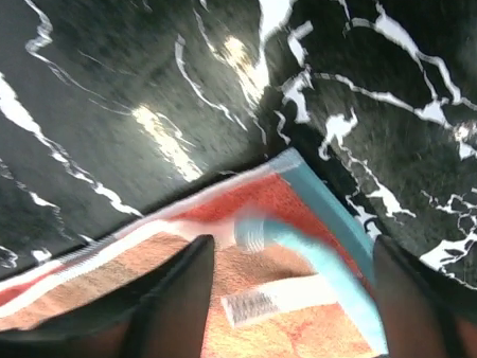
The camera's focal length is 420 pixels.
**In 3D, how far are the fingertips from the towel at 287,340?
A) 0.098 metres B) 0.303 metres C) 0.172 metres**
A

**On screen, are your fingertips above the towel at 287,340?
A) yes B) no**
A

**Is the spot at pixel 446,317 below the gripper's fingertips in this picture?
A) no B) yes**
B

